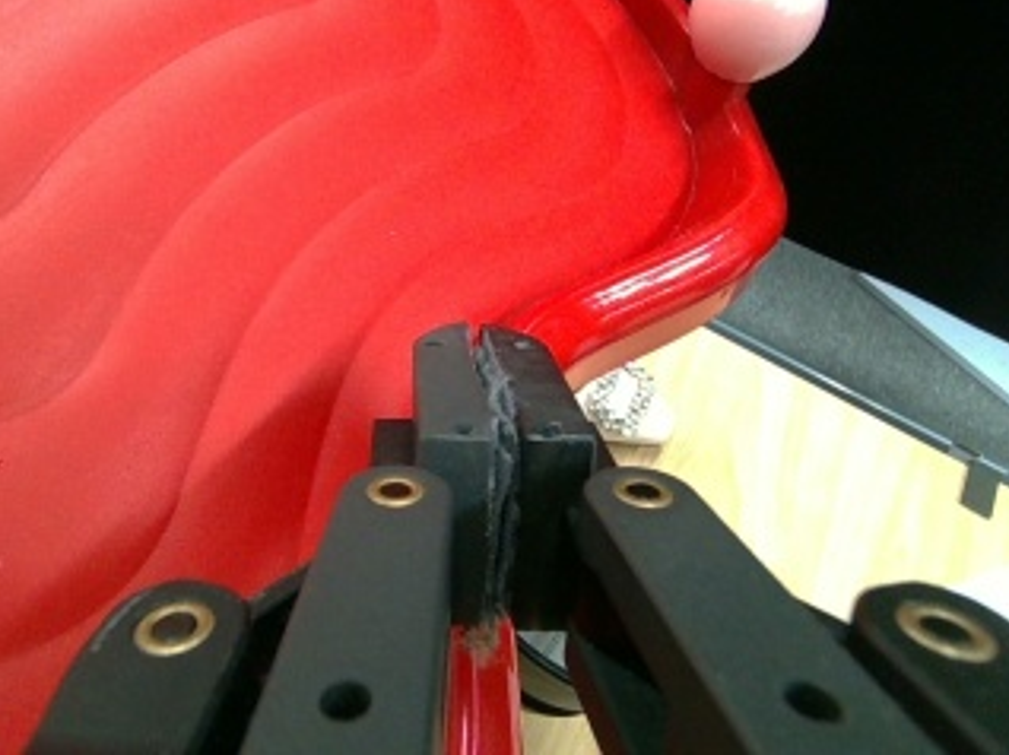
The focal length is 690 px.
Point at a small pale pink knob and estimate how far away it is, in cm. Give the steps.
Pixel: (753, 30)
Opposite edges: (693, 38), (810, 38)
Size in pixels = 810 − 693 = 117 px
Physical size ≈ 2.6 cm
Distance from the camera = focal length × physical size / size in pixels = 690 × 2.6 / 117 = 15.3 cm
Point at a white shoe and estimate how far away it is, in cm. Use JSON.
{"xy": [623, 404], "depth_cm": 47.0}
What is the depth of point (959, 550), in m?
0.480
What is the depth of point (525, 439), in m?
0.081
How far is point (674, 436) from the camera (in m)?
0.506
